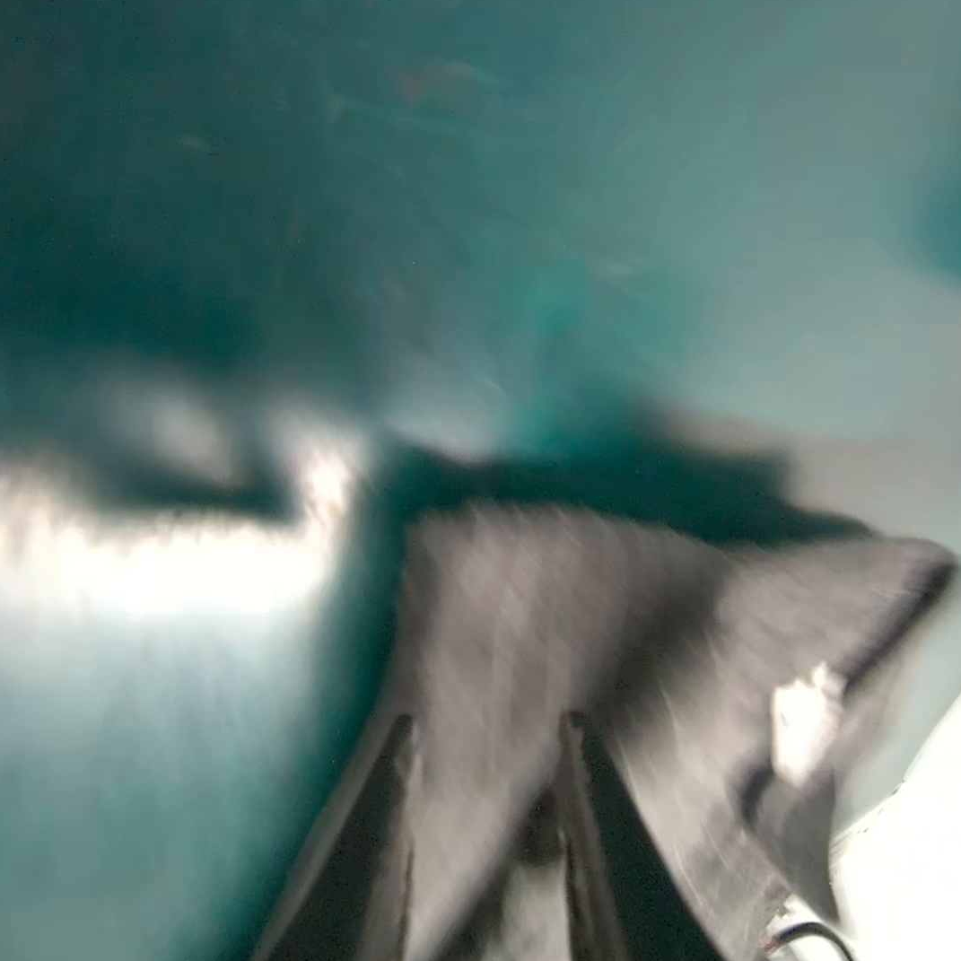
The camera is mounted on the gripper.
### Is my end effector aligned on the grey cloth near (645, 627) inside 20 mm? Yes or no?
no

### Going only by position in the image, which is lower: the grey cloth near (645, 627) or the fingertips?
the fingertips

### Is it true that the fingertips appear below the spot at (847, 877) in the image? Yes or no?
no

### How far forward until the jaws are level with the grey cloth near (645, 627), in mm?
33 mm

